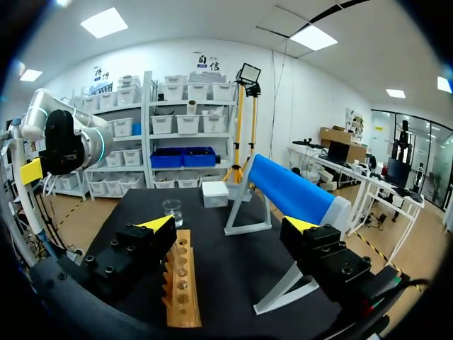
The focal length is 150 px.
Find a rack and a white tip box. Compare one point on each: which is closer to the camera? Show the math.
Rack: pixel (182, 283), depth ~ 19.6 cm
White tip box: pixel (214, 193), depth ~ 60.5 cm
Depths: 19.6 < 60.5
Closer to the camera: rack
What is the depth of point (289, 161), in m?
2.73
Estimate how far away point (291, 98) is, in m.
2.52
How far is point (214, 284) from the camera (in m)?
0.27
